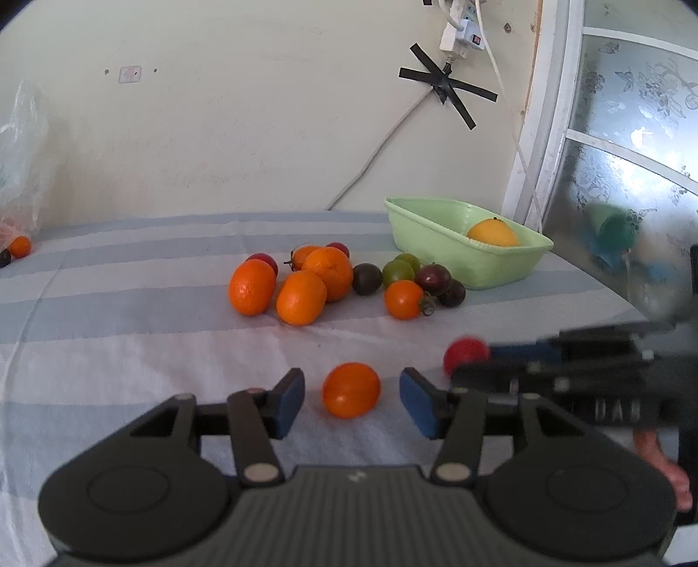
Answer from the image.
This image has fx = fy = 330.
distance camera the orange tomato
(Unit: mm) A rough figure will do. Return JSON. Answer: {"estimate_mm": 150}
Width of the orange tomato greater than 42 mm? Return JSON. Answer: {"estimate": false}
